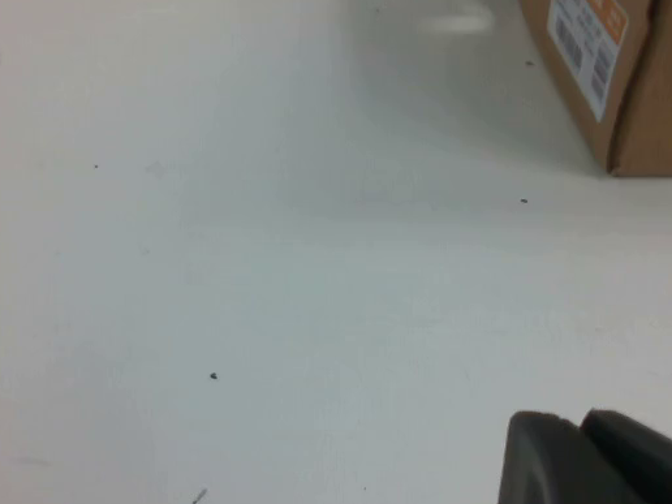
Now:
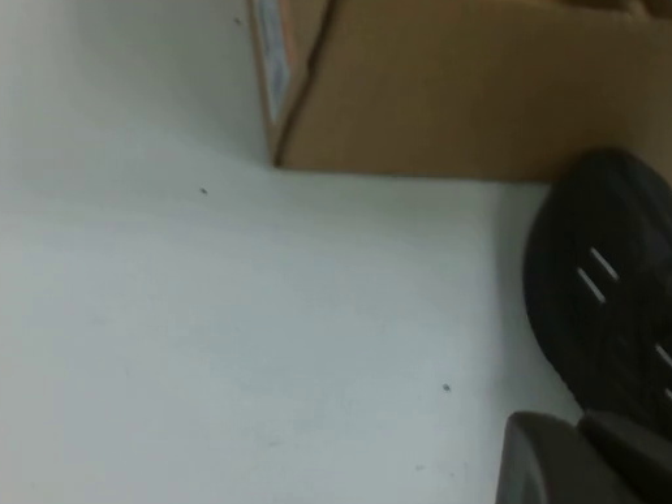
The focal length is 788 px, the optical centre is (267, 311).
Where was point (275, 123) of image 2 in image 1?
[602, 121]
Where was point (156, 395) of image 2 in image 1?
[502, 396]
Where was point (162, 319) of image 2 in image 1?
[495, 320]
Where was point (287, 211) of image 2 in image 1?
[631, 214]
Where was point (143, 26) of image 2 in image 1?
[434, 78]
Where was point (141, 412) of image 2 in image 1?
[485, 414]
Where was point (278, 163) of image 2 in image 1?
[610, 166]
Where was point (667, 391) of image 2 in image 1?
out of view
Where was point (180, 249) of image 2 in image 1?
[505, 253]
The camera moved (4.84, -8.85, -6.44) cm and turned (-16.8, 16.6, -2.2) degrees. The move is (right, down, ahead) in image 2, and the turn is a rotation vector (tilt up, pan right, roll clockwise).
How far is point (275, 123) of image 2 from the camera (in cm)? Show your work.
In image 1: (602, 121)
Lens distortion: small
Without the rotation = (602, 121) rotated by (16.8, -16.6, 2.2) degrees = (389, -114)
Parallax in y = -114 - 123 = -237 px
Pixels from centre = -114 - 311 = -425 px
Depth = (focal length * move down - pixels from centre * move ahead) / parallax = (788 * (-8.85) - (-425) * (-6.44)) / (-237) = (-6973.8 - 2737) / (-237) = -9710.8 / (-237) = 41.0 cm
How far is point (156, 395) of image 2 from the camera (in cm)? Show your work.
In image 1: (502, 396)
Lens distortion: small
Without the rotation = (502, 396) rotated by (16.8, -16.6, 2.2) degrees = (268, 167)
Parallax in y = 167 - 395 = -228 px
Pixels from centre = 167 - 311 = -144 px
Depth = (focal length * move down - pixels from centre * move ahead) / parallax = (788 * (-8.85) - (-144) * (-6.44)) / (-228) = (-6973.8 - 927.36) / (-228) = -7901.16 / (-228) = 34.7 cm
